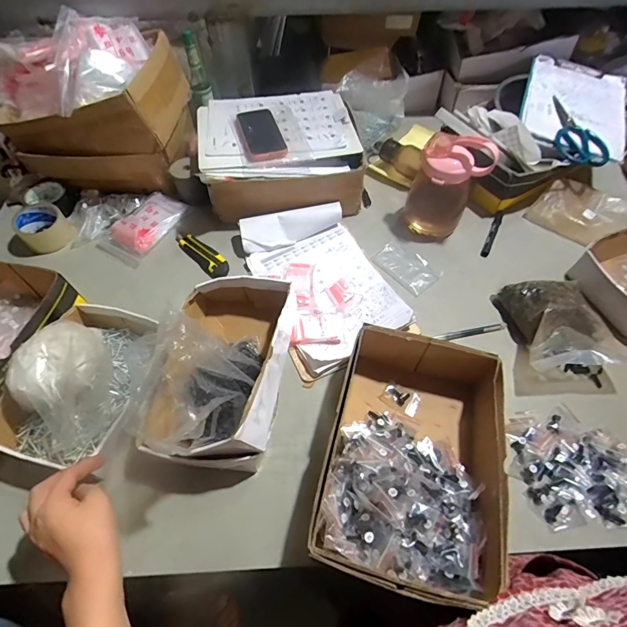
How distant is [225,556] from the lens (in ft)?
1.624

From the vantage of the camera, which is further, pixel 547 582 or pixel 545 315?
pixel 545 315

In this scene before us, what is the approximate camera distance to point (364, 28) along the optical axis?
39.13 inches

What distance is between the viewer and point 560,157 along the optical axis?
806mm

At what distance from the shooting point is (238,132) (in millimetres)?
785

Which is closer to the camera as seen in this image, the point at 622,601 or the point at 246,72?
the point at 622,601

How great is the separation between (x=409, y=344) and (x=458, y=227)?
37.6cm

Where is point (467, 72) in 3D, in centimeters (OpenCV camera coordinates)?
(46.6, -73.1, 113.2)

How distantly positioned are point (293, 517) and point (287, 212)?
543 millimetres

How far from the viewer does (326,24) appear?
98.8 centimetres

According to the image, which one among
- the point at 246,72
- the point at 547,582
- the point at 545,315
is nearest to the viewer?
the point at 547,582

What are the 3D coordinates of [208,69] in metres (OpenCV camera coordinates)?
(-0.261, -0.607, 0.926)

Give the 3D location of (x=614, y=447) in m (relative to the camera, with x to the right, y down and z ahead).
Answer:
(0.438, 0.194, 0.555)

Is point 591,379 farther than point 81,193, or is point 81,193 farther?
point 81,193

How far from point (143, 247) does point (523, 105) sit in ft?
3.344

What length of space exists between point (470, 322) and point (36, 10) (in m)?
1.102

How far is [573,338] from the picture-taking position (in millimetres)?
610

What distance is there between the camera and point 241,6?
81.8cm

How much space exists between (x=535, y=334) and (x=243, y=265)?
21.23 inches

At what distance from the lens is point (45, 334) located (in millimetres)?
537

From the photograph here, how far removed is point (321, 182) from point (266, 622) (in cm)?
140.3

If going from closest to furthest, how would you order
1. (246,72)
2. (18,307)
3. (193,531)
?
(193,531)
(18,307)
(246,72)

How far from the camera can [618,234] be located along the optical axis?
0.723 metres
